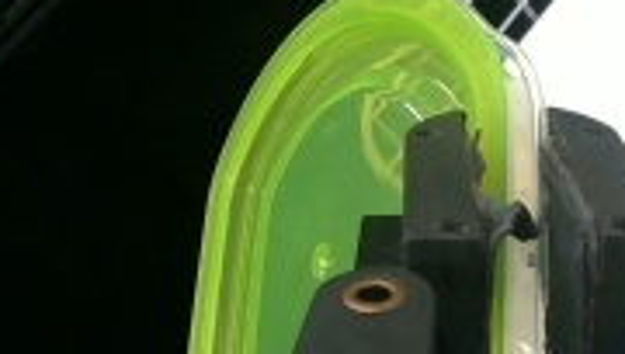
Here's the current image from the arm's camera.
1. Estimate the distance between the camera and the spot at (105, 144). I need it in inches.
46.0 inches.
2. Let me know the depth of the spot at (397, 334). I need it in inches.
2.8 inches.
3. How much further from the camera does the spot at (92, 116) appear to be than the spot at (574, 348) in inches?
42.1 inches.
4. How much is the distance from the spot at (574, 348) to the spot at (397, 334) in inches?
1.0 inches.
